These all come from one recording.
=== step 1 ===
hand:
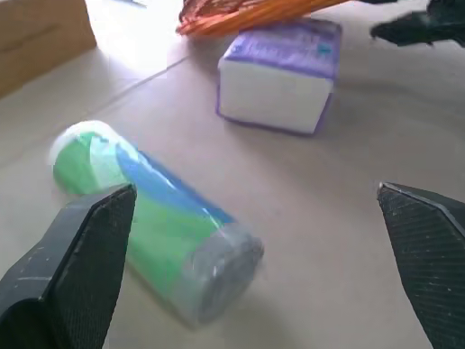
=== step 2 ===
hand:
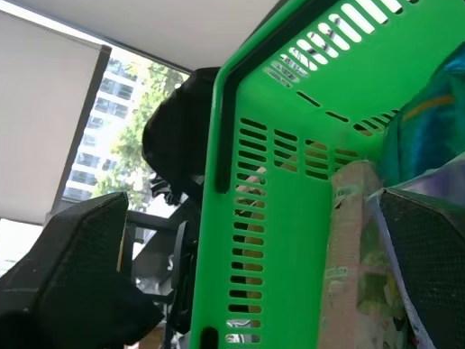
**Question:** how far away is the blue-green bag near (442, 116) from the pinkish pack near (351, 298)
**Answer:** Roughly 13.9 cm

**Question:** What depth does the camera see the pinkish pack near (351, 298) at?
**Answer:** Roughly 26.0 cm

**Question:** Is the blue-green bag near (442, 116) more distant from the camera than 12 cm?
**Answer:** Yes

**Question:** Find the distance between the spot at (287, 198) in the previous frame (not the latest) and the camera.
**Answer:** Roughly 22.4 cm

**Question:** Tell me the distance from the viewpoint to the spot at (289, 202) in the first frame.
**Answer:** Roughly 22.1 cm

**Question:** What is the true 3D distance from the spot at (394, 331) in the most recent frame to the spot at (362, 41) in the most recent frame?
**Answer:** Roughly 20.8 cm

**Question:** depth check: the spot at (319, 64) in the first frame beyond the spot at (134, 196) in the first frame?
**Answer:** Yes

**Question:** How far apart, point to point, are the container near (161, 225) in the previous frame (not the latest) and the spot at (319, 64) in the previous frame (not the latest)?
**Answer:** Roughly 15.8 cm

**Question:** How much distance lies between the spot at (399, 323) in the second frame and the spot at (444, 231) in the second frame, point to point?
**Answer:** Roughly 21.4 cm

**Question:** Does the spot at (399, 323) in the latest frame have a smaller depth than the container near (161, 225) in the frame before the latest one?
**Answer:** No

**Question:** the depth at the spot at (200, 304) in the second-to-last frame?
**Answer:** Roughly 14.5 cm

